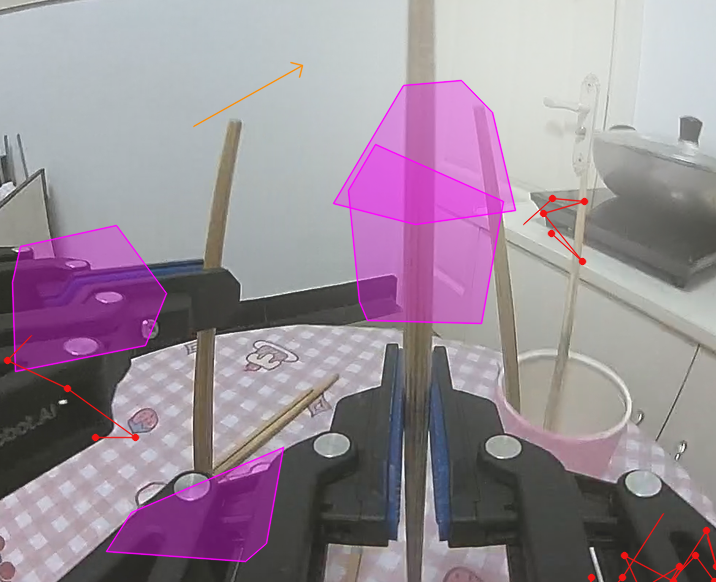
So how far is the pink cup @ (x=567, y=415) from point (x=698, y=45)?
84.7 cm

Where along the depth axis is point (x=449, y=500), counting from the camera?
7.1 cm

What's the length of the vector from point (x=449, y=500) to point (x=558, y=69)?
117.8 cm

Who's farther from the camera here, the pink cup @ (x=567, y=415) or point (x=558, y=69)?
point (x=558, y=69)

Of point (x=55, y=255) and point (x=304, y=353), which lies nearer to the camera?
point (x=304, y=353)

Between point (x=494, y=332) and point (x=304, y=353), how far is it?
33.7 cm

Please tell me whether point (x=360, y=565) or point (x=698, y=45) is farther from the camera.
point (x=698, y=45)

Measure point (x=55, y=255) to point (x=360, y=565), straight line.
160.3 cm

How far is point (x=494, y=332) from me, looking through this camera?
66.0 cm

